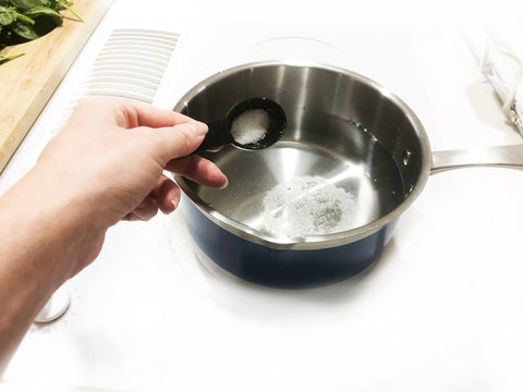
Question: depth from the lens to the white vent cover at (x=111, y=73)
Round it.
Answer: I'd estimate 22 in.

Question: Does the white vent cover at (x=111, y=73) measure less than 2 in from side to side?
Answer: No.

